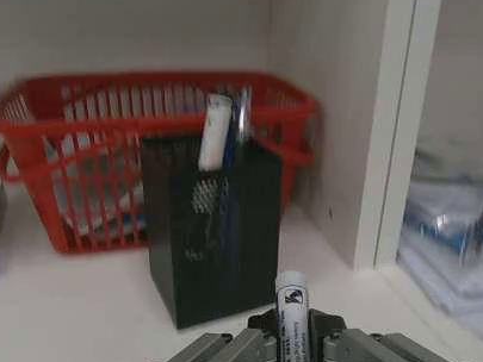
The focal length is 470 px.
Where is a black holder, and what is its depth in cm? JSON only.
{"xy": [211, 219], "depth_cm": 27.6}
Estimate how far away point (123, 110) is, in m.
0.483
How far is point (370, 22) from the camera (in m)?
0.304
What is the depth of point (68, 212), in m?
0.350
